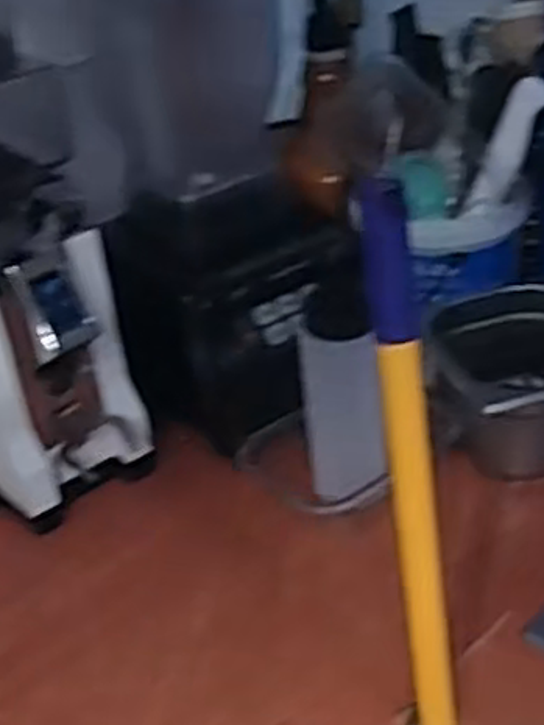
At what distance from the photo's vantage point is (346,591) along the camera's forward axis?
0.773 m

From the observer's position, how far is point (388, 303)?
1.834ft

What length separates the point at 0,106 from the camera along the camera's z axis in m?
0.883

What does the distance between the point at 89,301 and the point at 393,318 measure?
1.121ft

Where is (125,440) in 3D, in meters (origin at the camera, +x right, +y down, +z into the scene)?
(-0.122, 0.066, 0.878)

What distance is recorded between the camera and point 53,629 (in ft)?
2.538

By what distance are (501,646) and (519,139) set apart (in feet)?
1.419

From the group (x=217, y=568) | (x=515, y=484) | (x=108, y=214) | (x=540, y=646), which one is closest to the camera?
(x=540, y=646)

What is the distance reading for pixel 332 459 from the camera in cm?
82.6

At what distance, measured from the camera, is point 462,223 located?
90.6cm

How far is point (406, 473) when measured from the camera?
22.97 inches

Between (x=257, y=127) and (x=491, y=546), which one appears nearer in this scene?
(x=491, y=546)

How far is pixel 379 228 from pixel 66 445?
399mm

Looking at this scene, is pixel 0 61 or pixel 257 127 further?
pixel 257 127

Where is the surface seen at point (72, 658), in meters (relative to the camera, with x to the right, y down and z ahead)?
(-0.143, 0.213, 0.743)

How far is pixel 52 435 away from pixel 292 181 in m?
0.304

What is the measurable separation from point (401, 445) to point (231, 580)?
26.2cm

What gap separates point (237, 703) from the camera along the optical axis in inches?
27.35

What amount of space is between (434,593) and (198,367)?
376 millimetres

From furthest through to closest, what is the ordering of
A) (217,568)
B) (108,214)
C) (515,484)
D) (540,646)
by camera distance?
(108,214)
(515,484)
(217,568)
(540,646)

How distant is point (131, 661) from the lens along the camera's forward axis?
0.735 meters

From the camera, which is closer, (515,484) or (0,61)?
(0,61)

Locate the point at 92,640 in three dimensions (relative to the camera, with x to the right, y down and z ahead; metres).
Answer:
(-0.131, 0.203, 0.759)
